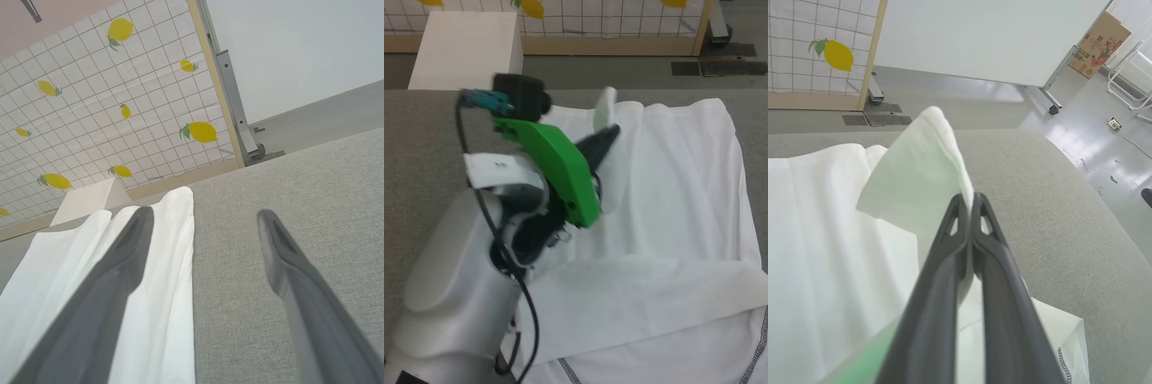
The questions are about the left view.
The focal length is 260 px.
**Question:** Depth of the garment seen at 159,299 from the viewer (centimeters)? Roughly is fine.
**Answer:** 27

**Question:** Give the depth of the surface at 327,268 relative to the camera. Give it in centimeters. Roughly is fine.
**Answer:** 24

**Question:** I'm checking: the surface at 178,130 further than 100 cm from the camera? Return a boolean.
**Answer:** False

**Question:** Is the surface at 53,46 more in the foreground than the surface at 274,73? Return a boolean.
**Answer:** True

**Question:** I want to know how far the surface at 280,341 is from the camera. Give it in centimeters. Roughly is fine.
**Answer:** 21

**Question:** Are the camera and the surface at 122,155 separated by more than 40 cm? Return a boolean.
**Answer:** True

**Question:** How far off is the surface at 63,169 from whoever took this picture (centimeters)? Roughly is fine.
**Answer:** 93

